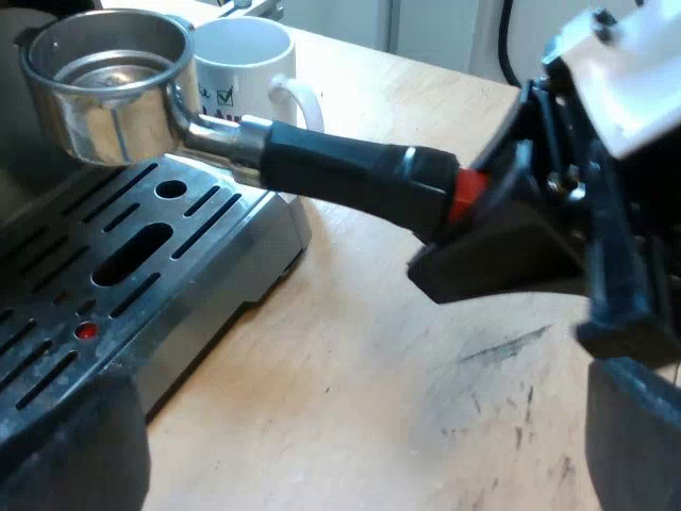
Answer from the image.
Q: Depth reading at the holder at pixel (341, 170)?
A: Estimated at 23.1 centimetres.
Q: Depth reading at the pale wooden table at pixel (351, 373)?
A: Estimated at 37.8 centimetres.
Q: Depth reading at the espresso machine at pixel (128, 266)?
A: Estimated at 36.1 centimetres.
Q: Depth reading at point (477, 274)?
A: Estimated at 23.0 centimetres.
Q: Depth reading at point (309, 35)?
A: Estimated at 69.2 centimetres.
